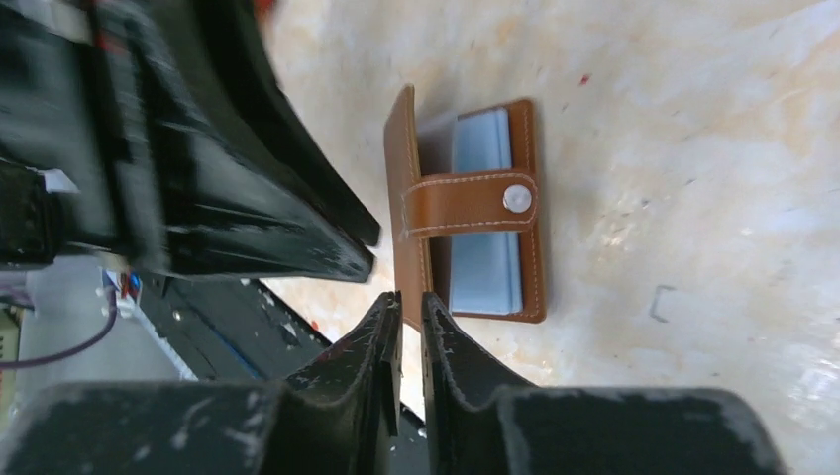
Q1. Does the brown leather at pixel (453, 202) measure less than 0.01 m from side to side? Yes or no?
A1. No.

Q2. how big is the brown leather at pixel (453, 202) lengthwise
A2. Somewhere around 0.050 m.

